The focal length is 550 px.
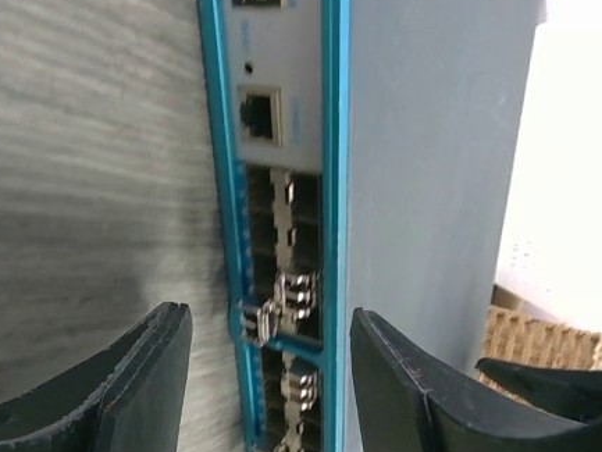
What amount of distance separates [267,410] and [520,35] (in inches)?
10.21

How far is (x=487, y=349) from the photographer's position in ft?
2.02

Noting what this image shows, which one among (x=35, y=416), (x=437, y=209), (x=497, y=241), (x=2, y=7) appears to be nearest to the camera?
(x=35, y=416)

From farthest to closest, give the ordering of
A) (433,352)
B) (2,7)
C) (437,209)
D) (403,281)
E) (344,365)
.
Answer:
(433,352)
(437,209)
(403,281)
(344,365)
(2,7)

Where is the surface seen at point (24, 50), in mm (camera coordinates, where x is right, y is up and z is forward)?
(-54, 34, 106)

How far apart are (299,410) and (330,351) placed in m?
0.04

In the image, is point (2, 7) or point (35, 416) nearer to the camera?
point (35, 416)

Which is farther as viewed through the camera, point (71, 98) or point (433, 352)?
point (433, 352)

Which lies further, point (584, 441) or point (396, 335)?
point (396, 335)

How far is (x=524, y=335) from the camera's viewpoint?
60.5cm

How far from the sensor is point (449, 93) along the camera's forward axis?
0.22 m

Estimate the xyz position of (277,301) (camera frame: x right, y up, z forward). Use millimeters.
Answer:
(-7, -24, 171)

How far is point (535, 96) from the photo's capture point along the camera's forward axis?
0.74 m

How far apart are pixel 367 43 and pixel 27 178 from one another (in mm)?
89

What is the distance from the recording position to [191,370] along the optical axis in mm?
177

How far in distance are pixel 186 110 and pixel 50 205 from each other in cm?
4.9

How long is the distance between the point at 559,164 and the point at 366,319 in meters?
0.78

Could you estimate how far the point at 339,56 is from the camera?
0.13m

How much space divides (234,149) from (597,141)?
0.85 m

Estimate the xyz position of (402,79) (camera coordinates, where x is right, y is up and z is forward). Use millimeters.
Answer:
(31, 45, 170)

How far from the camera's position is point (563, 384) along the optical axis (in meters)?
0.39

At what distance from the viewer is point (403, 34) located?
16.4 centimetres

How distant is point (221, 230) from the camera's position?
0.18 metres
